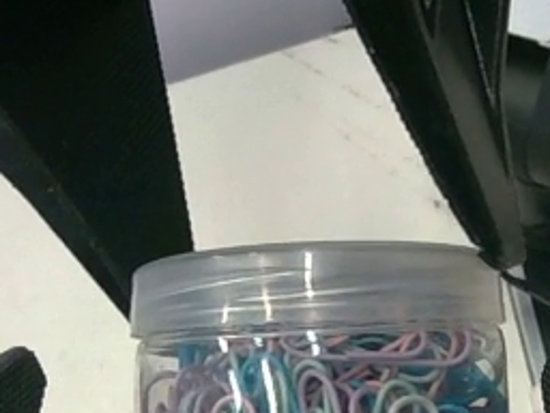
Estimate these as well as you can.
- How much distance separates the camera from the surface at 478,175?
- Looks like 117 mm.
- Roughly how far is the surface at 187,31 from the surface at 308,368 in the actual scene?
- Close to 660 mm.
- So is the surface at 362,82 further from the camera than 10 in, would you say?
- yep
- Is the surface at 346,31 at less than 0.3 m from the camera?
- nope
